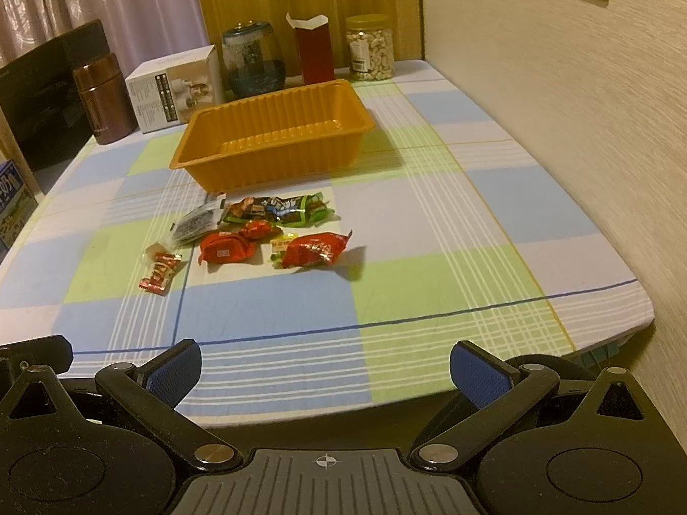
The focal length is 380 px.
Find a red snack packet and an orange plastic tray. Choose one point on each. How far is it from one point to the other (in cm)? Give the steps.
Red snack packet: pixel (220, 247), depth: about 39.7 cm
Orange plastic tray: pixel (327, 118), depth: about 63.2 cm
Gap in the image plane: about 25.2 cm
Depth gap = 63.2 - 39.7 = 23.5 cm
Straight-line distance = sqrt(gap in the image plane^2 + depth gap^2) = sqrt(25.2^2 + 23.5^2) = 34.5 cm
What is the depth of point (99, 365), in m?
0.322
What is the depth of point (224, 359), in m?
0.316
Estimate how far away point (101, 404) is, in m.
0.073
